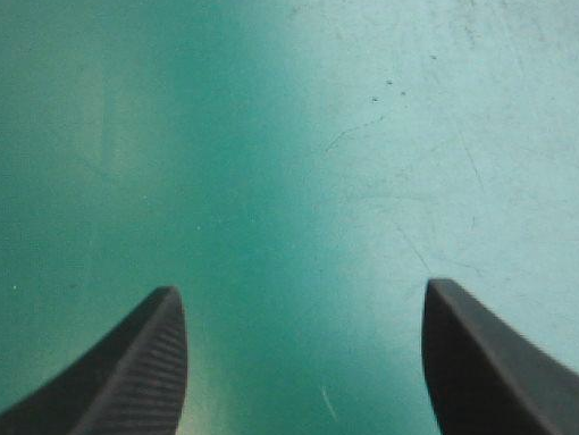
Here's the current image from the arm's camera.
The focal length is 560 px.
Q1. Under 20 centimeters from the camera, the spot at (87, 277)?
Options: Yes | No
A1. No

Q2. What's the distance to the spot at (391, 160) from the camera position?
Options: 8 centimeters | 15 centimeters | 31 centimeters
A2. 31 centimeters

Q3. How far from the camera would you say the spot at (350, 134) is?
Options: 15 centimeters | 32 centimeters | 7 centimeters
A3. 32 centimeters

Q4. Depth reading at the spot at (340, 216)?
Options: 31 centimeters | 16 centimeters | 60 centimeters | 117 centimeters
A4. 31 centimeters

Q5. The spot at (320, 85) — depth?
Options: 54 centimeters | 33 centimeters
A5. 33 centimeters

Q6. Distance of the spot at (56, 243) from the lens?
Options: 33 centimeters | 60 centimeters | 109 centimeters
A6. 33 centimeters

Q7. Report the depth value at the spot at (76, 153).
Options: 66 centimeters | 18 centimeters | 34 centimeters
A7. 34 centimeters

